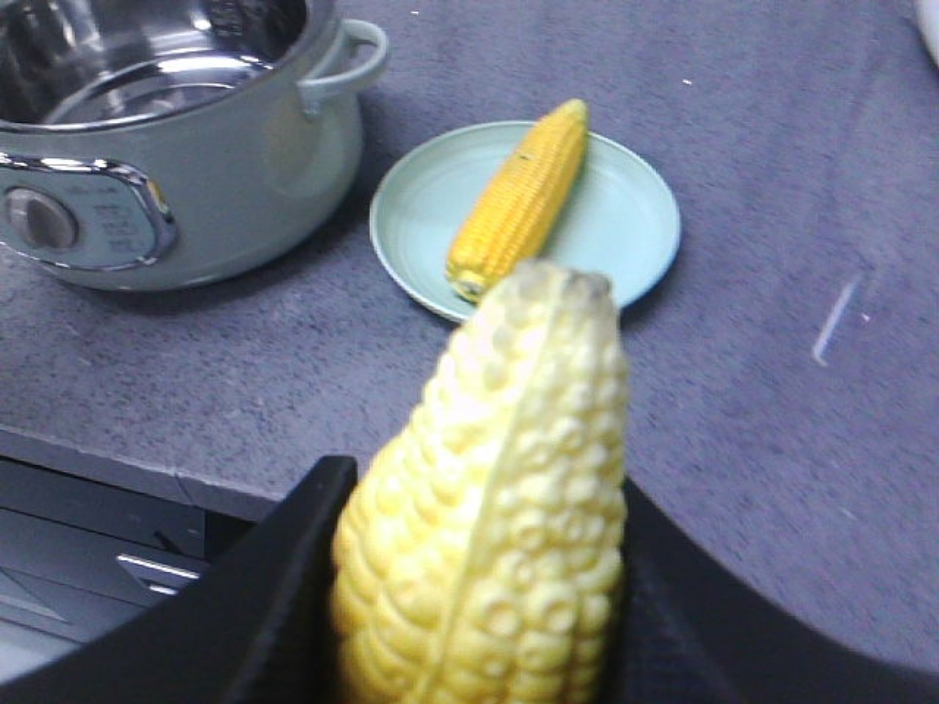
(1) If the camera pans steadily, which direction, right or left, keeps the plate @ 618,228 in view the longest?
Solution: right
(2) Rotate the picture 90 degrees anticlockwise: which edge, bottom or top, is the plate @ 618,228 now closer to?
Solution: top
